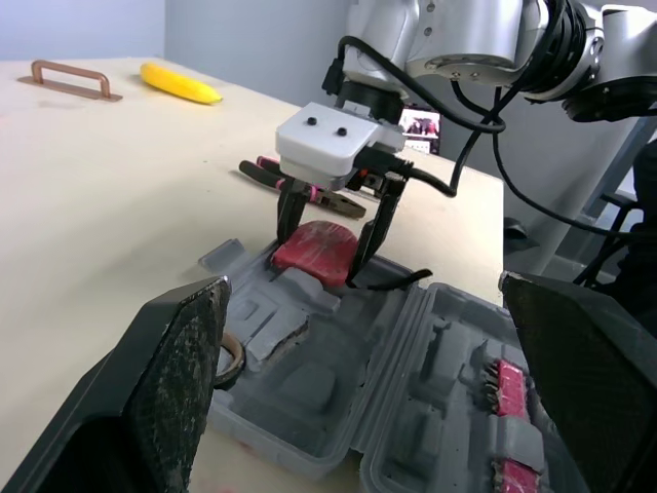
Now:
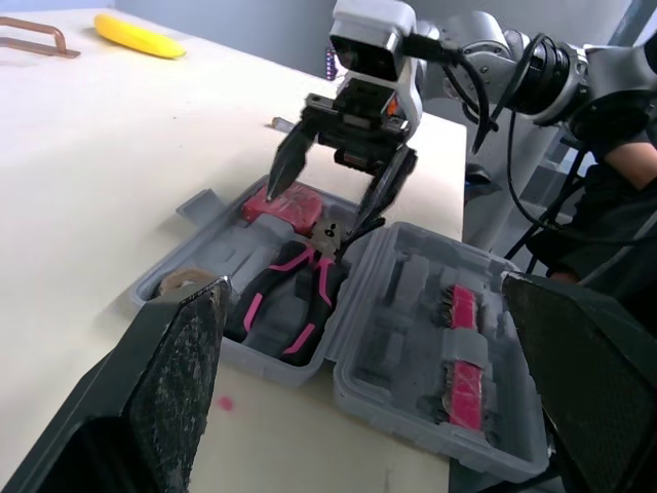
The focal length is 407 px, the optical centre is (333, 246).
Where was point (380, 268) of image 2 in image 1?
[415, 336]
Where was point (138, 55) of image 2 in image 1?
[178, 101]
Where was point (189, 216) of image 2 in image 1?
[211, 267]
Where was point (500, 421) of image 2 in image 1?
out of view
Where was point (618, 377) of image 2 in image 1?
on the gripper
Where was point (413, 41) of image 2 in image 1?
moved
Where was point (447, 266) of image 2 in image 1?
[490, 337]
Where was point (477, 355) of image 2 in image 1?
[531, 454]
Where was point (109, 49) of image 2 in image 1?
[150, 94]
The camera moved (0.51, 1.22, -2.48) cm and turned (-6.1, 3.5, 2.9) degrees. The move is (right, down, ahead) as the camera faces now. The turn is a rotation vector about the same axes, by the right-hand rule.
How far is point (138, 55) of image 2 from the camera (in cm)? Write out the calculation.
Match in image 1: (178, 101)
Lens distortion: small
Corrected for the turn = (178, 101) rotated by (6.1, -3.5, -2.9) degrees = (132, 55)
Shift in x = 132 - 138 = -6 px, too small to triangulate
Depth by eye ≈ 63.1 cm
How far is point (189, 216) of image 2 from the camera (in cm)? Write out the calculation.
Match in image 1: (211, 267)
Lens distortion: small
Corrected for the turn = (211, 267) rotated by (6.1, -3.5, -2.9) degrees = (184, 231)
Shift in y = 231 - 216 = 15 px
Pixels from centre = 231 - 246 = -15 px
Depth = (focal length · move down - pixels from centre · move ahead) / shift = (407 · 1.22 - (-15) · (-2.48)) / 15 = (496.54 - 37.2) / 15 = 459.34 / 15 = 30.6 cm
